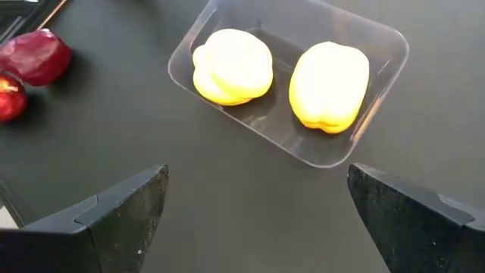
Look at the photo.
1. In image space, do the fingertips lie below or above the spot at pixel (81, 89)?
Below
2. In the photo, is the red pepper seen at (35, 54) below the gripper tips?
No
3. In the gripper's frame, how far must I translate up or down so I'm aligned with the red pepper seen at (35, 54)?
Up: 4.3 cm
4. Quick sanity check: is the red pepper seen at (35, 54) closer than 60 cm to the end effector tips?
Yes
